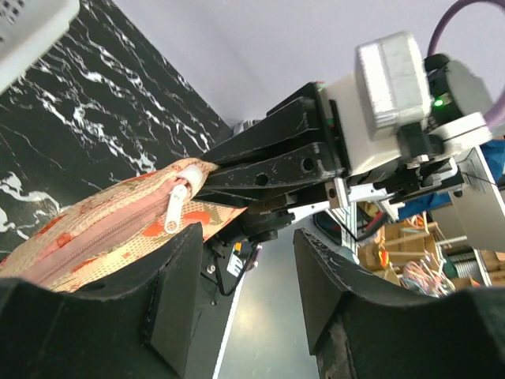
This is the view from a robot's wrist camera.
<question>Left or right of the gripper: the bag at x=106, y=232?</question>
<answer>Left.</answer>
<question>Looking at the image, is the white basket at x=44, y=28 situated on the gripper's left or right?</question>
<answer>Left.</answer>
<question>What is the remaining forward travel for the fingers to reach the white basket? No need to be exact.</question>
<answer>263 millimetres.</answer>
